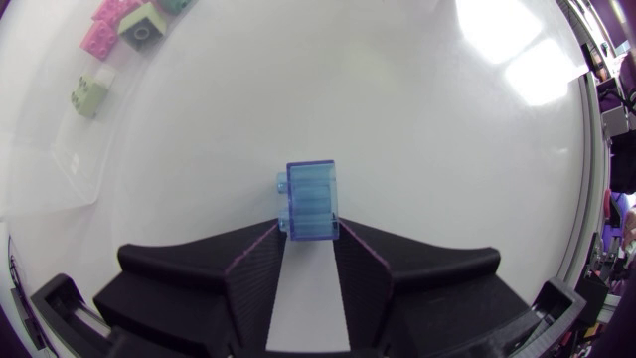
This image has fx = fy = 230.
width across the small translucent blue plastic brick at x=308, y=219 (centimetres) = 2
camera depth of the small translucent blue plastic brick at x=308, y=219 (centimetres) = 9
